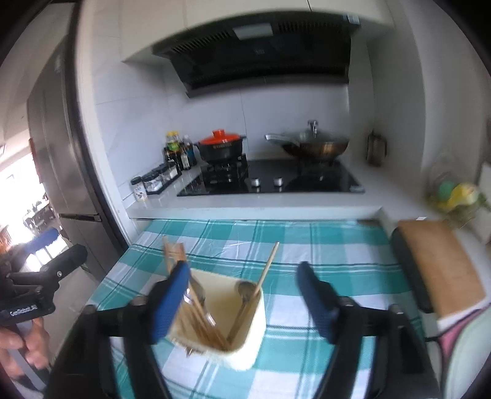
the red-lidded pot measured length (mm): 216
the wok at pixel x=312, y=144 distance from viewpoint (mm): 613
